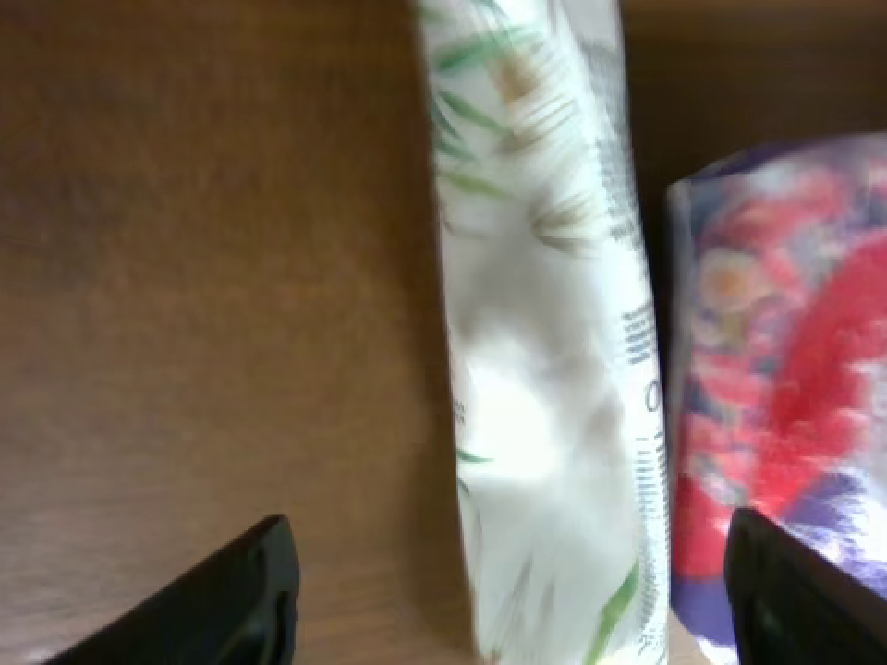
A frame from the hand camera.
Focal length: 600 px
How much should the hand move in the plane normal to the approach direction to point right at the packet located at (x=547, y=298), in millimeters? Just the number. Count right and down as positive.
[7, -26]
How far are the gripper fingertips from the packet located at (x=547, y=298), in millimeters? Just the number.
48
